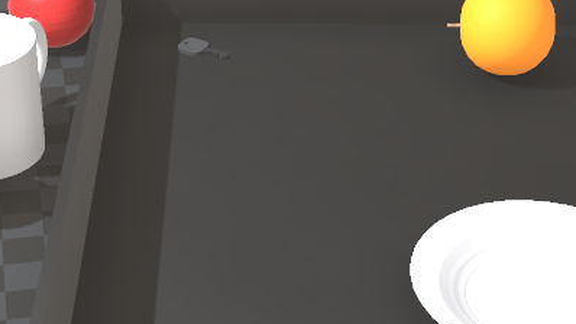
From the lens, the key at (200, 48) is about 107.2 centimeters away.
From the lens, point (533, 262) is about 85.6 centimeters away.
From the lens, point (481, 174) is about 94.2 centimeters away.
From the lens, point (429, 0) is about 110.8 centimeters away.
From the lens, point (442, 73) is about 105.4 centimeters away.
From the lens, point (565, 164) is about 95.4 centimeters away.
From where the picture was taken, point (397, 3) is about 110.9 centimeters away.
